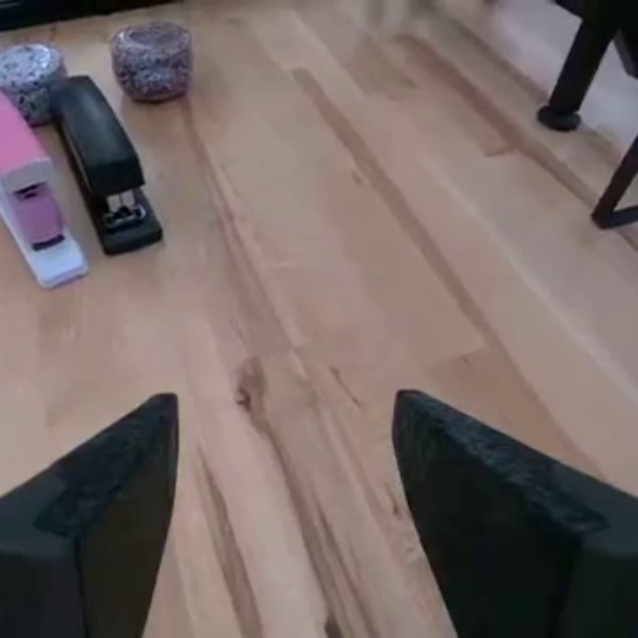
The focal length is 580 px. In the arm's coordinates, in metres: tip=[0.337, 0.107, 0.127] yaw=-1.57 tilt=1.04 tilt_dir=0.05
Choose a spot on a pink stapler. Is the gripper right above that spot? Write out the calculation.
Pink stapler: pixel (15, 186)
Spot straight below the gripper: (301, 598)
Gap right in the image ≈ -0.128 m
Gap up in the image ≈ 0.169 m
Image right, in the arm's axes = (cos(yaw), sin(yaw)) = (cos(-1.57), sin(-1.57)) = (0.001, -1.000)
Image up, in the arm's axes = (-sin(yaw), cos(yaw)) = (1.000, 0.001)
Move = gap right × image right + gap up × image up = -0.128 × (0.001, -1.000) + 0.169 × (1.000, 0.001) = (0.169, 0.128) m
Goal = tip + move = (0.337, 0.107) + (0.169, 0.128) = (0.506, 0.235) m
Length of the move = √(0.169² + 0.128²) = 0.212 m
Lined up (within 0.02 m)? 0.212 ≥ 0.02, so no
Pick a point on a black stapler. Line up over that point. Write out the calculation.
Black stapler: pixel (103, 160)
Spot straight below the gripper: (301, 598)
Gap right in the image ≈ -0.093 m
Gap up in the image ≈ 0.203 m
Image right, in the arm's axes = (cos(yaw), sin(yaw)) = (cos(-1.57), sin(-1.57)) = (0.001, -1.000)
Image up, in the arm's axes = (-sin(yaw), cos(yaw)) = (1.000, 0.001)
Move = gap right × image right + gap up × image up = -0.093 × (0.001, -1.000) + 0.203 × (1.000, 0.001) = (0.203, 0.093) m
Goal = tip + move = (0.337, 0.107) + (0.203, 0.093) = (0.540, 0.200) m
Length of the move = √(0.203² + 0.093²) = 0.223 m
Lined up before moving (within 0.02 m)? 0.223 ≥ 0.02, so no
